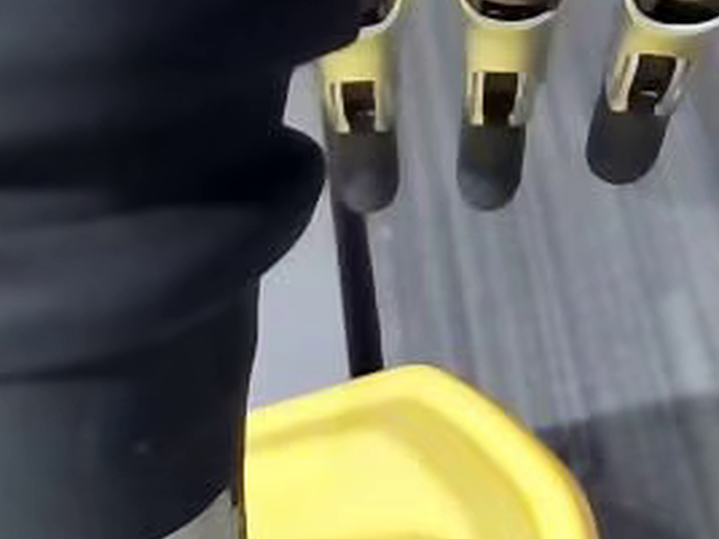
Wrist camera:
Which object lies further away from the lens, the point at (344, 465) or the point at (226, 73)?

point at (344, 465)

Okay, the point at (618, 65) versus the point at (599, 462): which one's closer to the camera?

point at (618, 65)

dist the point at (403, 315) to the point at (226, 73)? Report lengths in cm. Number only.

78.0

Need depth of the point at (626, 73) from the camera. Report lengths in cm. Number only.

14.3

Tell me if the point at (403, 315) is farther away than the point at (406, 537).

Yes.

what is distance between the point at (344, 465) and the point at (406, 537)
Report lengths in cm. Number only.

3.4

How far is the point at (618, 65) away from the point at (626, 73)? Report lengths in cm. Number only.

0.2

